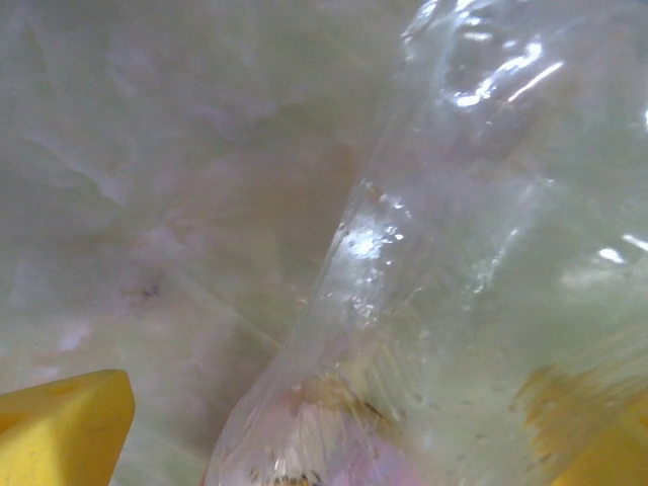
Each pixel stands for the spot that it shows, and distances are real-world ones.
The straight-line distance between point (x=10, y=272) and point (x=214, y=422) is 8.0 centimeters.
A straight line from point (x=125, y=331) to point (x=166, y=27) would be 8.8 centimeters long.
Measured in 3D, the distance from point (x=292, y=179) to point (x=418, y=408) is 7.5 centimeters.
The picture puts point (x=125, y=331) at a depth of 12.4 centimeters.
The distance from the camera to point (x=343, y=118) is 9.4 centimeters.
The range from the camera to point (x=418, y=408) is 11.6 centimeters.
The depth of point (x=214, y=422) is 12.9 centimeters.
